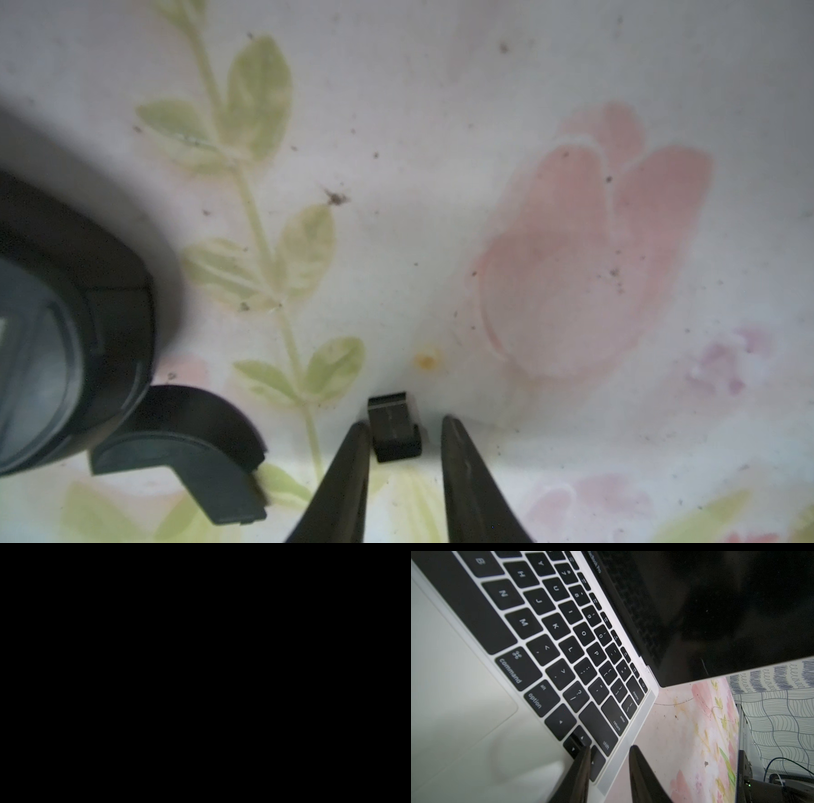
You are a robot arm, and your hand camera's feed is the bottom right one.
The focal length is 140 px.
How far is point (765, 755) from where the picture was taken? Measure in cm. 53.7 centimetres
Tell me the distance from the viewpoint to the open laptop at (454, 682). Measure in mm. 68 millimetres
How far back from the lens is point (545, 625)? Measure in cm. 10.1 centimetres
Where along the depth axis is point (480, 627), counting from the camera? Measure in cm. 7.7 centimetres
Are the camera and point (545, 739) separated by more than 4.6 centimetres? yes
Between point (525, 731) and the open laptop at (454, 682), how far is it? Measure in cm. 4.1 centimetres
